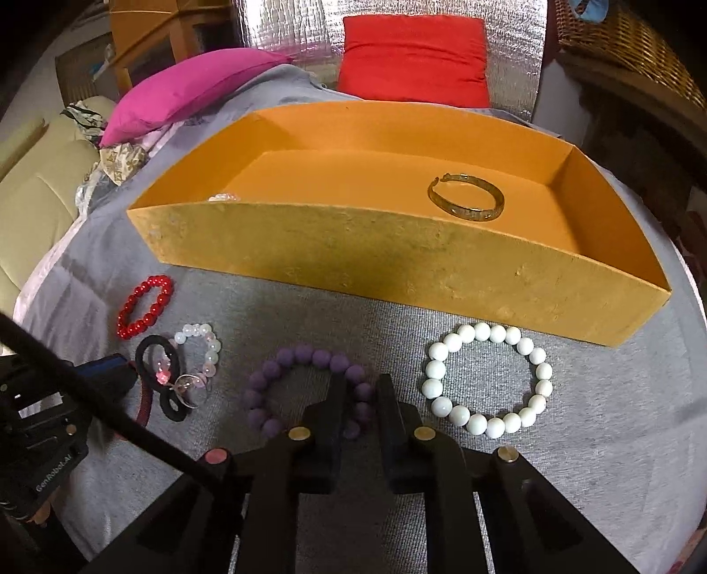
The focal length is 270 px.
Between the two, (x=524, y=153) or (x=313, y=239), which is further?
(x=524, y=153)

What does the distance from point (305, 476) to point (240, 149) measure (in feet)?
1.03

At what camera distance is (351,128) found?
24.1 cm

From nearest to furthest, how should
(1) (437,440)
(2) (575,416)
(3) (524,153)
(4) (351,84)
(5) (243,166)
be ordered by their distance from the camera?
(1) (437,440) < (2) (575,416) < (3) (524,153) < (5) (243,166) < (4) (351,84)

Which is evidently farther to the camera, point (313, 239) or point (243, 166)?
point (243, 166)

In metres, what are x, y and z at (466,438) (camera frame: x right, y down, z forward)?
(0.049, 0.057, 0.106)

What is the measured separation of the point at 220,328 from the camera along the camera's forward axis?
0.15 meters

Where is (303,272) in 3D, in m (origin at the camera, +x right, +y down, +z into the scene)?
(-0.030, -0.021, 0.147)

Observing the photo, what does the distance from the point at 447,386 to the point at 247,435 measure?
9.9 centimetres

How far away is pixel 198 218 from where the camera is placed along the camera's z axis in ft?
0.43

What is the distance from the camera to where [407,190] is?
205mm

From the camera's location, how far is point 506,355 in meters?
0.13

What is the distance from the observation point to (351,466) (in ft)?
0.34

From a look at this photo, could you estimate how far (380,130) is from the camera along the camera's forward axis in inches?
9.22

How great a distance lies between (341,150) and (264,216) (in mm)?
200

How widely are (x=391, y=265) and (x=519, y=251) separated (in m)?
0.06

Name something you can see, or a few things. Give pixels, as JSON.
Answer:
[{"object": "purple bead bracelet", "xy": [305, 389]}, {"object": "metal bangle", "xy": [466, 196]}, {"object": "white bead bracelet", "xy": [488, 380]}]

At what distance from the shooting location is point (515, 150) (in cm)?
20.4
